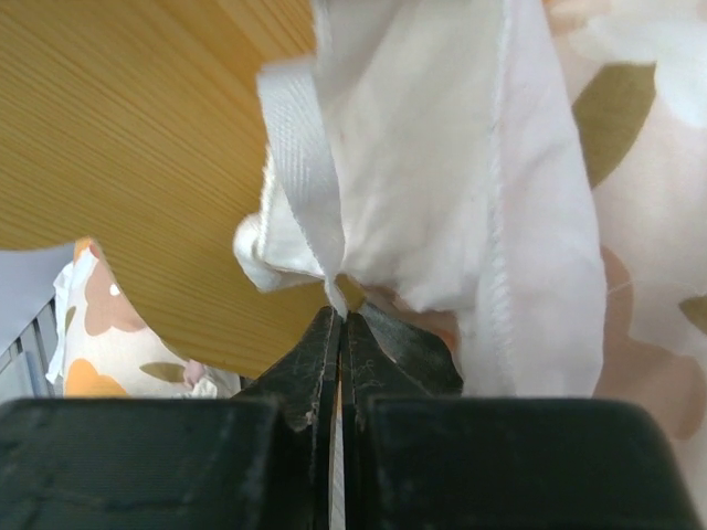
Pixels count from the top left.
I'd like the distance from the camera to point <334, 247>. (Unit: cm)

about 11 centimetres

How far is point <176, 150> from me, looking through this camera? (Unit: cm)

about 13 centimetres

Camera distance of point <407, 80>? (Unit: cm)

about 9 centimetres

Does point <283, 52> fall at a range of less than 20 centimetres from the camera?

yes

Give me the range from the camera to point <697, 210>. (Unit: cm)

about 10 centimetres

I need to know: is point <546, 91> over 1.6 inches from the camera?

yes

